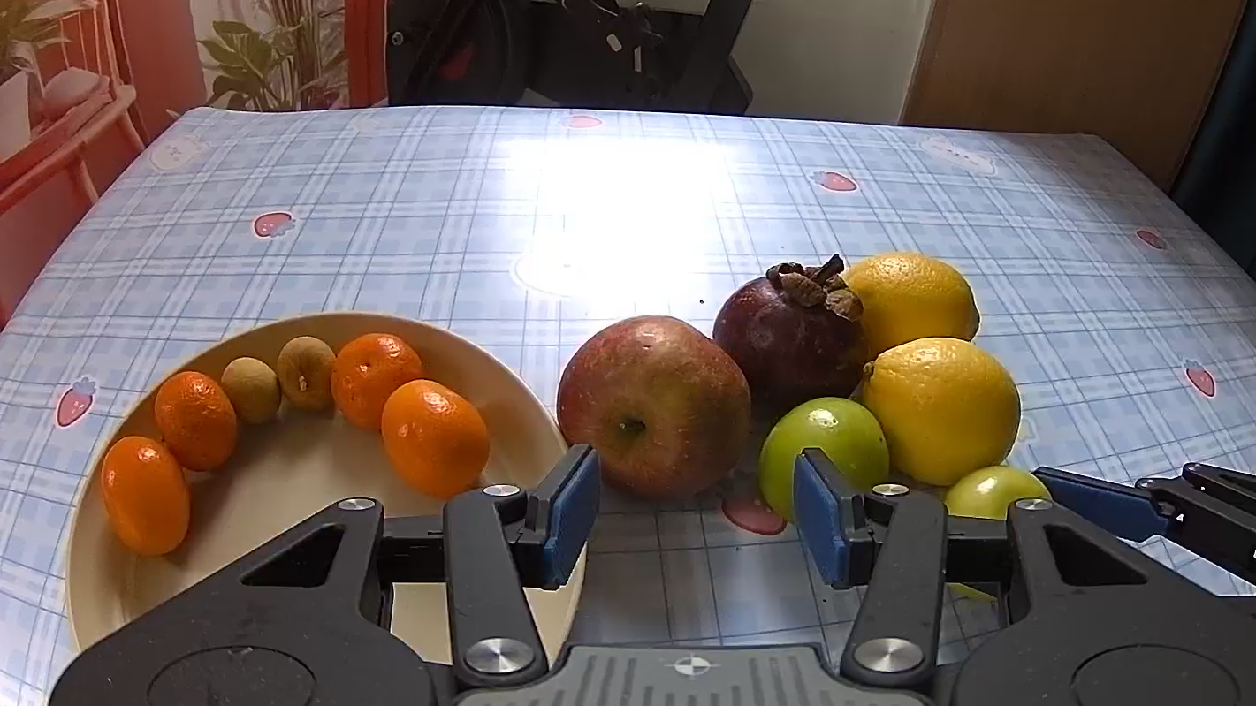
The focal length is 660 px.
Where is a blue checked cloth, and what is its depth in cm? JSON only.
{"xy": [518, 230], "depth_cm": 34.6}
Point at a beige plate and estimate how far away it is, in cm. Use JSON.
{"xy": [292, 465], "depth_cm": 21.3}
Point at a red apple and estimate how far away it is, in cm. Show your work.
Location: (660, 401)
Endpoints: (587, 341), (726, 473)
Size in pixels = √((726 - 587)² + (473 - 341)²) = 192 px
Real size ≈ 6.3 cm
Depth = focal length × real size / size in pixels = 660 × 6.3 / 192 = 21.7 cm
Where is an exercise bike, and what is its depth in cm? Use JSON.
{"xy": [468, 38], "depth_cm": 108.1}
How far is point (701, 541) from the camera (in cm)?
22.3
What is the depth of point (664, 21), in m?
0.982
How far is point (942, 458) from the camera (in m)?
0.221
